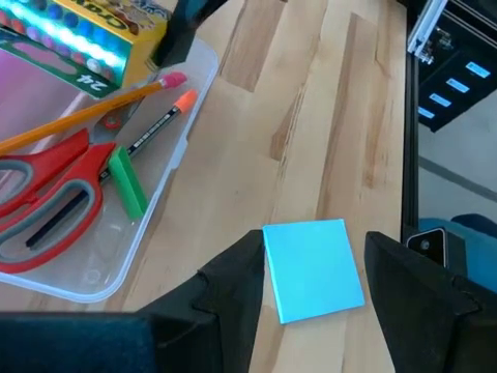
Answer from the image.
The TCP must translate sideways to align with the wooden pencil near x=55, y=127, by 165 mm to the left.
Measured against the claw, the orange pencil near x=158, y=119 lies left.
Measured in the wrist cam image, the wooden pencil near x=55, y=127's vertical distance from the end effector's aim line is 19 mm up.
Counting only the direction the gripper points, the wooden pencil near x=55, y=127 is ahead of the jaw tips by 122 mm.
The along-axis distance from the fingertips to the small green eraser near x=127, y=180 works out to 114 mm.
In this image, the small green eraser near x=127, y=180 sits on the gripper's left.
